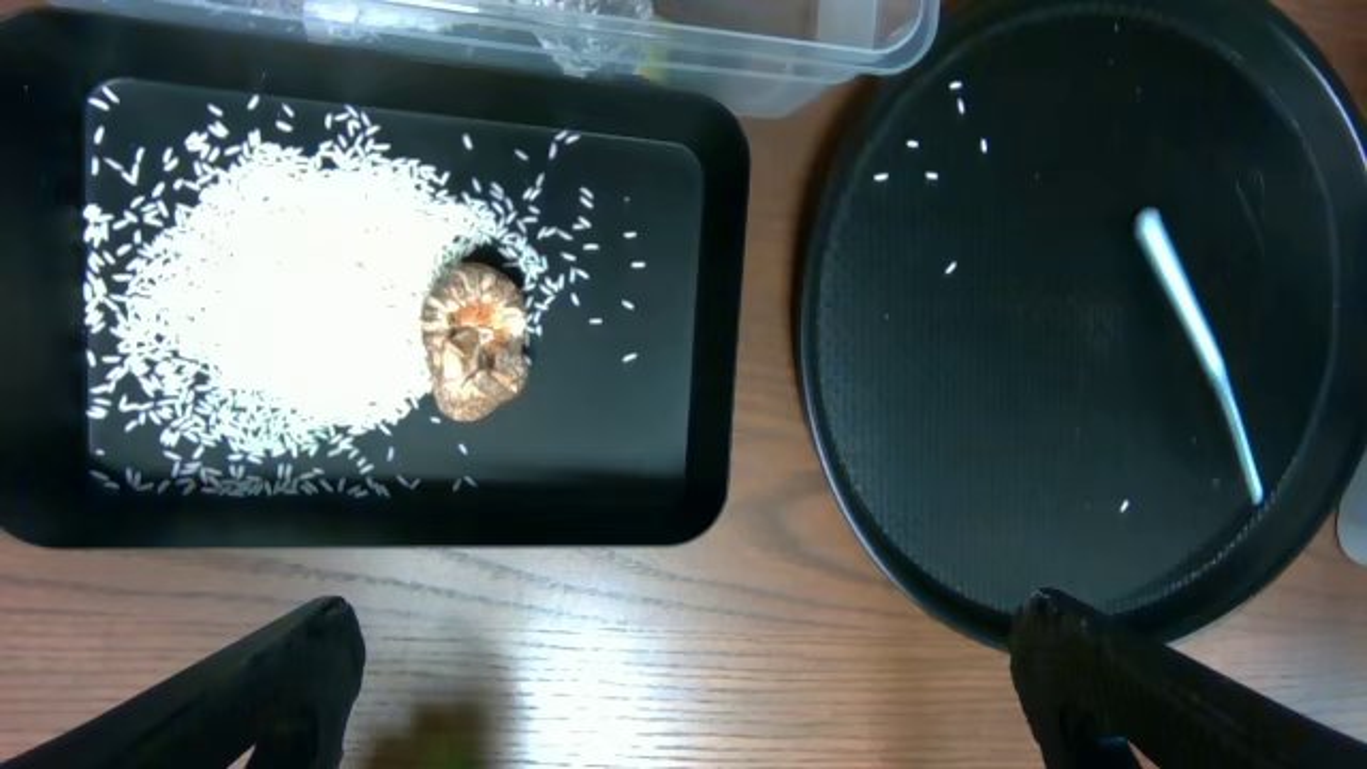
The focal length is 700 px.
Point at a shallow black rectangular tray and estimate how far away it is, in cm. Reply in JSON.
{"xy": [601, 458], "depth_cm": 32.3}
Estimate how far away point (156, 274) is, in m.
0.28
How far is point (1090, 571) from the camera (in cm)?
38.7
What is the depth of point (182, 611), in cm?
29.0
